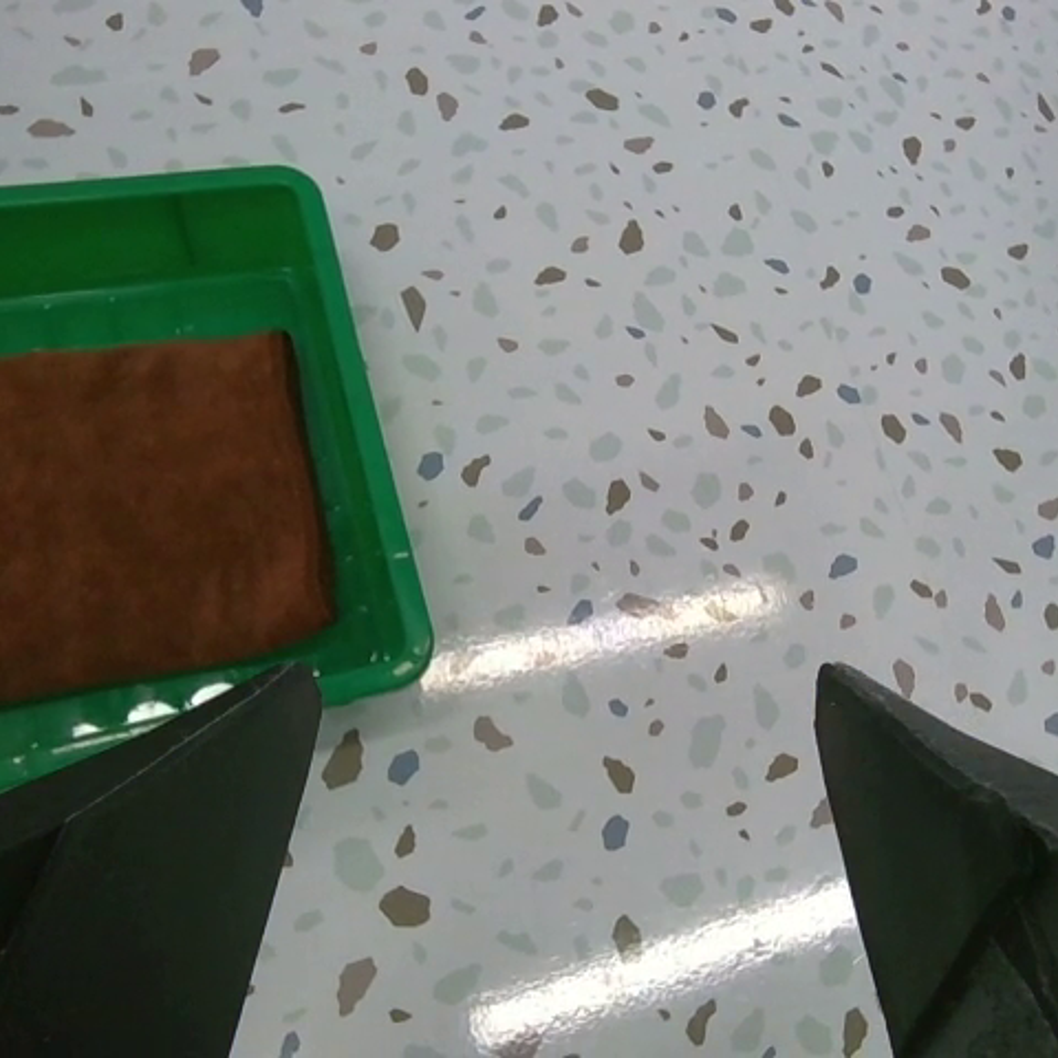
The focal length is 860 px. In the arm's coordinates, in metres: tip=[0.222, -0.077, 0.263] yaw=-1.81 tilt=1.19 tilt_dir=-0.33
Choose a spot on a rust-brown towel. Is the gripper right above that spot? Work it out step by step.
Rust-brown towel: at (106, 512)
Where the gripper would land: (459, 779)
Error right in the image: about -0.158 m
Error up in the image: about 0.106 m
Image right, in the arm's axes = (cos(yaw), sin(yaw)) = (cos(-1.81), sin(-1.81)) = (-0.237, -0.972)
Image up, in the arm's axes = (-sin(yaw), cos(yaw)) = (0.972, -0.237)
Move = error right * image right + error up * image up = -0.158 * (-0.237, -0.972) + 0.106 * (0.972, -0.237) = (0.140, 0.128) m
Goal = tip + move = (0.222, -0.077) + (0.140, 0.128) = (0.362, 0.051) m
Distance to move = sqrt(0.140^2 + 0.128^2) = 0.190 m
Lined up (within 0.02 m)? 0.190 >= 0.02, so no
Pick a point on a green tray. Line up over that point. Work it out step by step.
Green tray: at (181, 254)
Where the gripper would land: (459, 779)
Error right in the image: about -0.146 m
Error up in the image: about 0.236 m
Image right, in the arm's axes = (cos(yaw), sin(yaw)) = (cos(-1.81), sin(-1.81)) = (-0.237, -0.972)
Image up, in the arm's axes = (-sin(yaw), cos(yaw)) = (0.972, -0.237)
Move = error right * image right + error up * image up = -0.146 * (-0.237, -0.972) + 0.236 * (0.972, -0.237) = (0.264, 0.086) m
Goal = tip + move = (0.222, -0.077) + (0.264, 0.086) = (0.486, 0.009) m
Distance to move = sqrt(0.264^2 + 0.086^2) = 0.278 m
Lined up already (within 0.02 m)? 0.278 >= 0.02, so no
